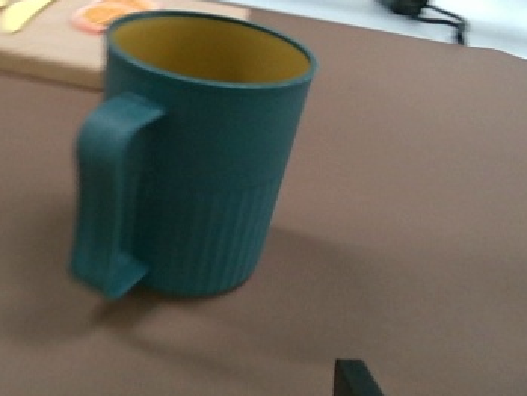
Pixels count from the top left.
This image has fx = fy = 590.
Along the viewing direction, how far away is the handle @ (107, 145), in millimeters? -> 187
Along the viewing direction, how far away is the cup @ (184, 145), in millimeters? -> 203
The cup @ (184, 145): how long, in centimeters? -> 11.9
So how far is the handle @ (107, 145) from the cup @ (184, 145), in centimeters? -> 2.9
